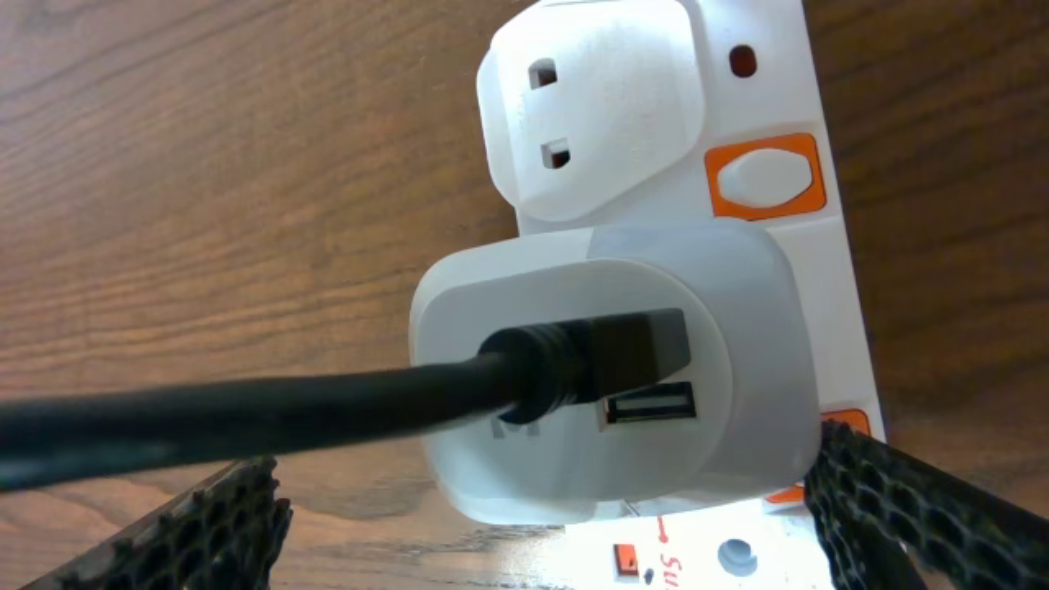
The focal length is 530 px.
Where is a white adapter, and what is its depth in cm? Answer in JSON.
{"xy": [653, 125], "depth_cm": 10.6}
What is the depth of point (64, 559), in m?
0.247
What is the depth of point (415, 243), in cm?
16.6
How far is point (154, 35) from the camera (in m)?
0.217
